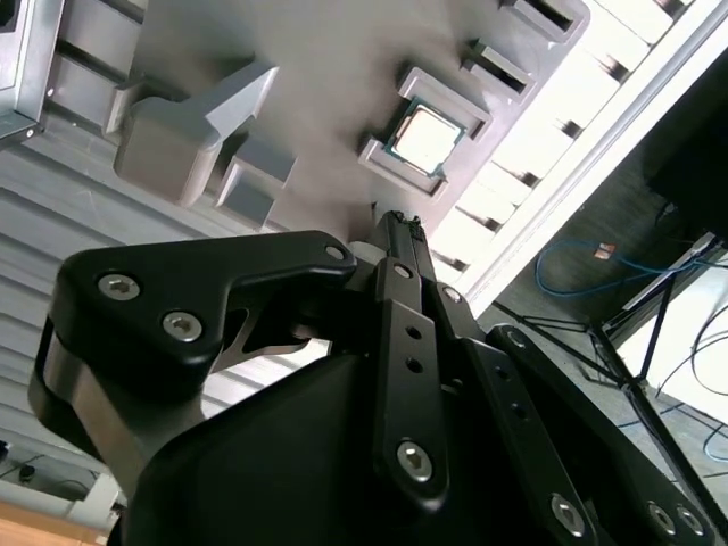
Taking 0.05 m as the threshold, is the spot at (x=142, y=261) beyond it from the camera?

Yes

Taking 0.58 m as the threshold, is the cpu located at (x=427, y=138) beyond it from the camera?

No

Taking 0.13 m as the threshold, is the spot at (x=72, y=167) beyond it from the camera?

Yes

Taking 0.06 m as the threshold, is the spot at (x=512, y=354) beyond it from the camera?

Yes

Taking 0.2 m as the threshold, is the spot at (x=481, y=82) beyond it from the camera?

Yes

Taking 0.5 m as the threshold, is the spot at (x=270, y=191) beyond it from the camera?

No

